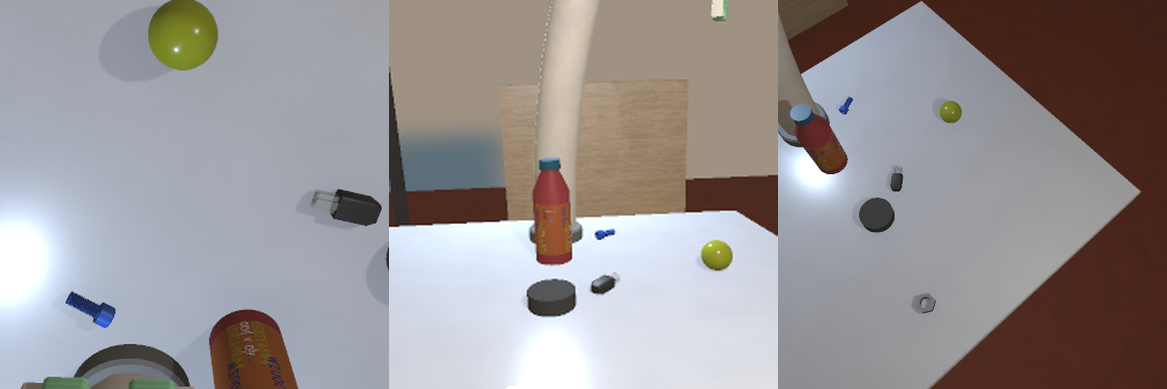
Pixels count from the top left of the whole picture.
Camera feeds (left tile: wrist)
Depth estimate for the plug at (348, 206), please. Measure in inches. 16.8 inches
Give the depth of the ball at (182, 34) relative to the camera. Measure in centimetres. 35.4 centimetres
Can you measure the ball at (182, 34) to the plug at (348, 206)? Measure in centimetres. 15.9 centimetres
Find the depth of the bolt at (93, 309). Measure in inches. 17.7 inches
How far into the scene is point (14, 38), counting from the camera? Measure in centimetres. 38.9 centimetres
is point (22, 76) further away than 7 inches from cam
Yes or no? yes
